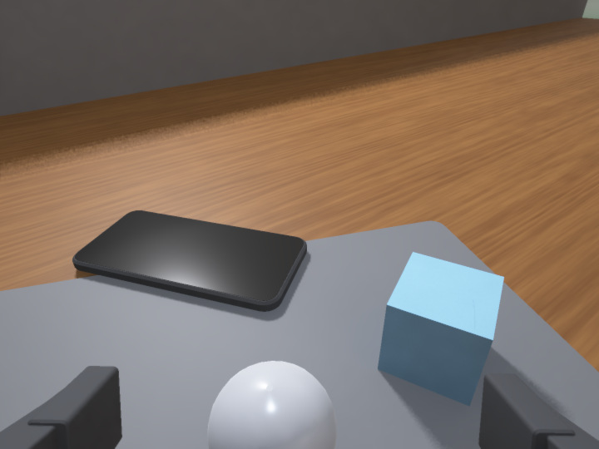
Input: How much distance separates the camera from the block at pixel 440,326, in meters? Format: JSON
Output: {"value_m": 0.17}
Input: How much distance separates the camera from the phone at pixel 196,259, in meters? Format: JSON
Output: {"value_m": 0.27}
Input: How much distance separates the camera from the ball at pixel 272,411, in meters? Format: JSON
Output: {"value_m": 0.13}
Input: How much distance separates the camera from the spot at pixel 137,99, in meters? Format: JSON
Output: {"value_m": 0.62}
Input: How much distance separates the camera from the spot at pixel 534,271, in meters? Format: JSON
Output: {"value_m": 0.27}
